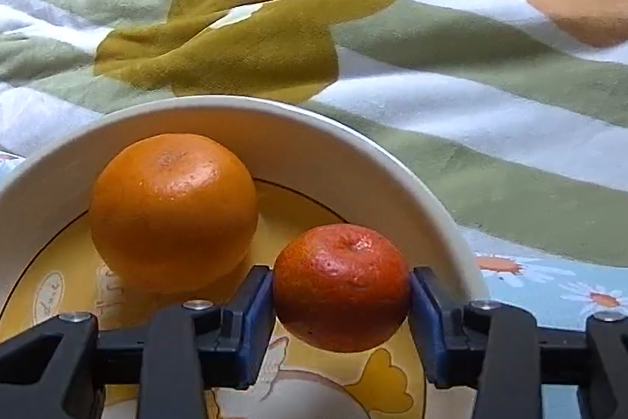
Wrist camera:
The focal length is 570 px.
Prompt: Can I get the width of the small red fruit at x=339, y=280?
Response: 3.3 centimeters

